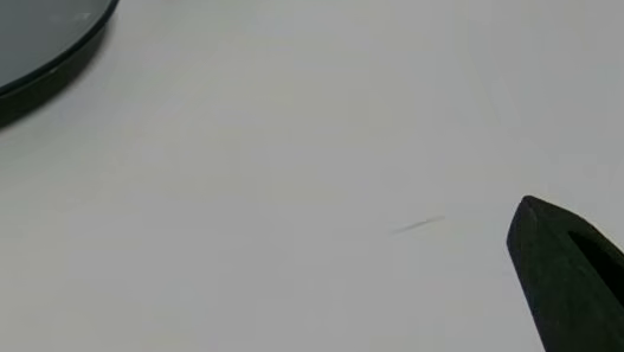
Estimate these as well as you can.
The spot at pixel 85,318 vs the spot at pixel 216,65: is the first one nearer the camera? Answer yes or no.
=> Yes.
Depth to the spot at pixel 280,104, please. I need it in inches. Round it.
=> 13 inches.
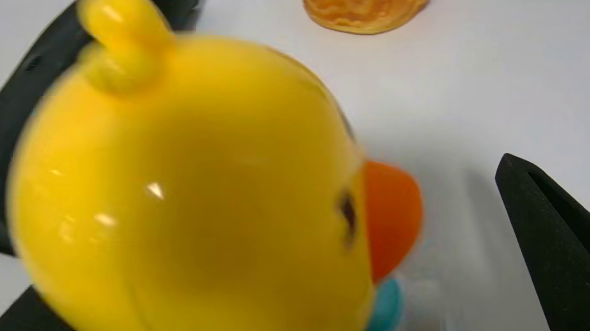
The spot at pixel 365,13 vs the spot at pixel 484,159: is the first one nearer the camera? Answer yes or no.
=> No.
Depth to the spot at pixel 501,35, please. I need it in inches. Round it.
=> 9 inches.
